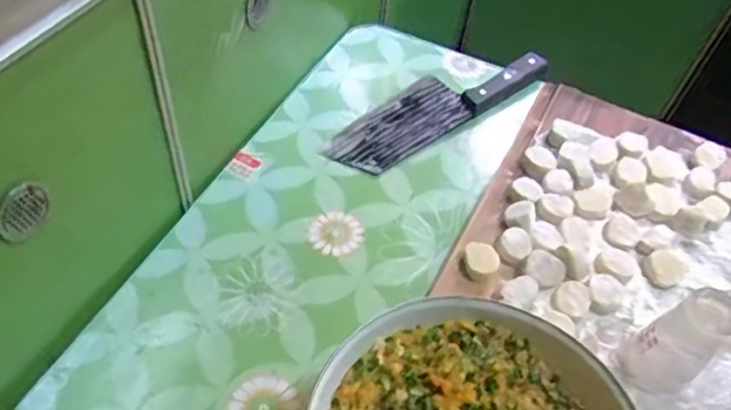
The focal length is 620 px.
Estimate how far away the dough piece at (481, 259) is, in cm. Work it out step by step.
Edges: (463, 259), (500, 259)
Actual size ≈ 3.2 cm
Apparent size = 500 - 463 = 37 px
Depth = focal length * actual size / apparent size = 620 * 3.2 / 37 = 53.6 cm
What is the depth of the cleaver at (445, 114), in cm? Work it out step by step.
Edges: (339, 164), (530, 52)
Actual size ≈ 23.8 cm
Apparent size = sqrt((530 - 339)^2 + (164 - 52)^2) = 221 px
Depth = focal length * actual size / apparent size = 620 * 23.8 / 221 = 66.8 cm
